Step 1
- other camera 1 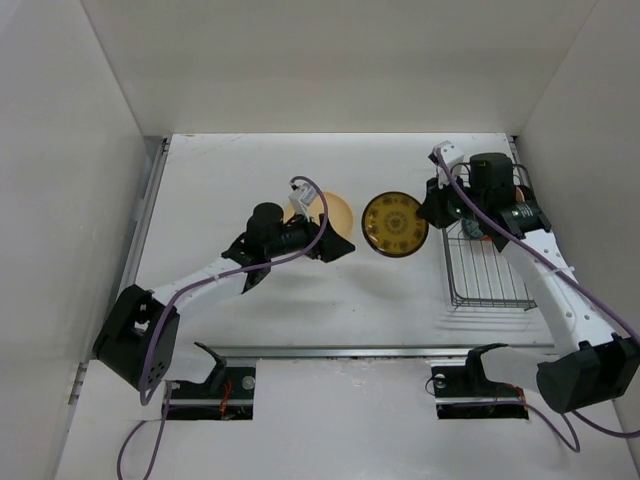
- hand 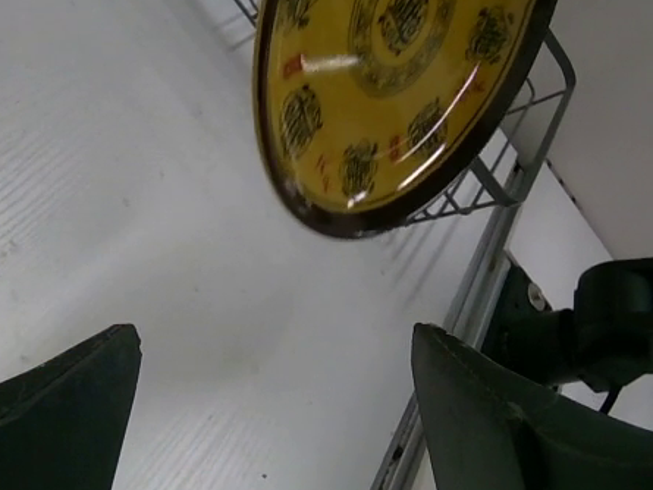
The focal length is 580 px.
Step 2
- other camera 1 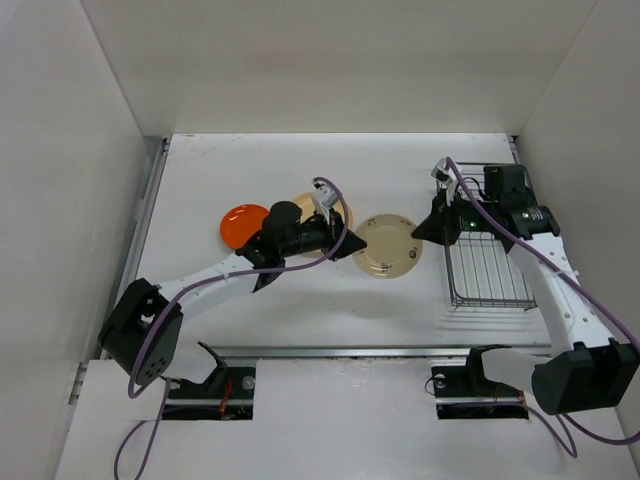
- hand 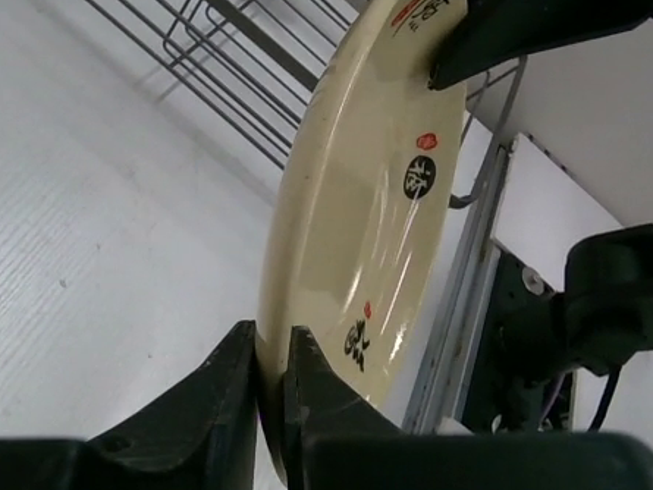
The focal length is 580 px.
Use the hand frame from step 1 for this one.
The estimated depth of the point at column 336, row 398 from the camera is 0.38 m.
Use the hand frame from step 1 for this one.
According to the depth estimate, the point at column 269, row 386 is 0.34 m from the camera.
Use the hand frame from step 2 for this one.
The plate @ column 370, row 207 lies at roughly 0.21 m from the camera.
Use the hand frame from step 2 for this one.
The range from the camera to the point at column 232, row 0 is 0.51 m.
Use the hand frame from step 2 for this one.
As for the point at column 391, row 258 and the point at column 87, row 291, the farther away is the point at column 87, row 291.
